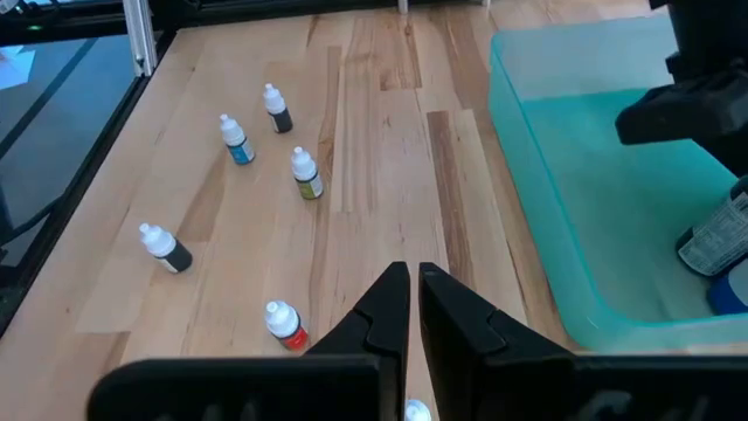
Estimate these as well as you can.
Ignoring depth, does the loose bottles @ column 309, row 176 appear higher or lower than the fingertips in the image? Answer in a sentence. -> In the image, the loose bottles @ column 309, row 176 appears higher than the fingertips.
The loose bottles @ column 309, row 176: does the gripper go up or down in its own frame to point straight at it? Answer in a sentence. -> It's down.
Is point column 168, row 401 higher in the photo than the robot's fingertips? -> No.
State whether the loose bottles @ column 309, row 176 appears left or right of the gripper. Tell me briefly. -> left
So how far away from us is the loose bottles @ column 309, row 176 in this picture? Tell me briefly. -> Maybe 0.294 meters.
